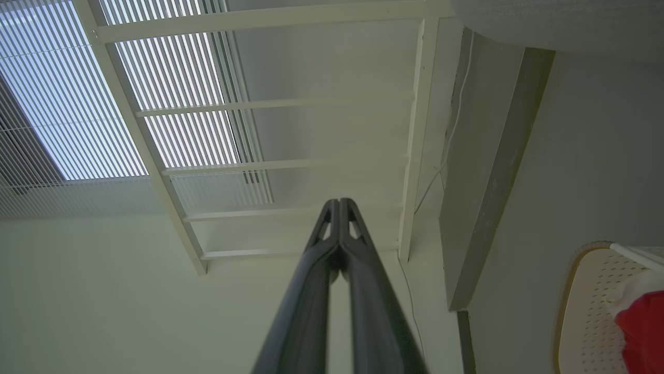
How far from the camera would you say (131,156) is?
3.562ft

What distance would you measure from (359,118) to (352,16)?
39.0 centimetres

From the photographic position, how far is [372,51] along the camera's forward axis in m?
0.843

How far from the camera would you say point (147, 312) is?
1029 mm

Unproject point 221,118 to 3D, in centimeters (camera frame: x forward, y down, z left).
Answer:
(79.6, -21.6, 34.6)

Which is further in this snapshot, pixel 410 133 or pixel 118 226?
pixel 118 226

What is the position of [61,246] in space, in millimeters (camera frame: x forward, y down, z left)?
(1141, 284, 1287)

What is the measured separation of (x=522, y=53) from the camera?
0.524 metres

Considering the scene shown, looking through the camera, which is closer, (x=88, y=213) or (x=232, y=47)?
(x=232, y=47)

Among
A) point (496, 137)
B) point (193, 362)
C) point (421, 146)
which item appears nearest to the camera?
point (496, 137)

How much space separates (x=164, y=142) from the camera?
83.3 cm

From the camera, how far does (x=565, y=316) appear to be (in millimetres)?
382

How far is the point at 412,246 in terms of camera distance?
41.47 inches

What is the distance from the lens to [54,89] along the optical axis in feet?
2.971

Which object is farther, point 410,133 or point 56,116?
point 56,116

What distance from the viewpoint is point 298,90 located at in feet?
2.917

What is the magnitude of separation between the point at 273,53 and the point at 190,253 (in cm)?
81.8

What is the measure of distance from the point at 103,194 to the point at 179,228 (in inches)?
22.59

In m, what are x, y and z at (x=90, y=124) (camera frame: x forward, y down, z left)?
(0.995, -0.255, 0.987)

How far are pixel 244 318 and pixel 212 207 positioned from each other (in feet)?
1.555

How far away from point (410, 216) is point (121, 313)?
4.116 feet

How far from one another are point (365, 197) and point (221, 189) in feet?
2.014

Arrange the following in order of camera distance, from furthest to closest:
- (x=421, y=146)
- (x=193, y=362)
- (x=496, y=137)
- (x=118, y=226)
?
1. (x=118, y=226)
2. (x=193, y=362)
3. (x=421, y=146)
4. (x=496, y=137)
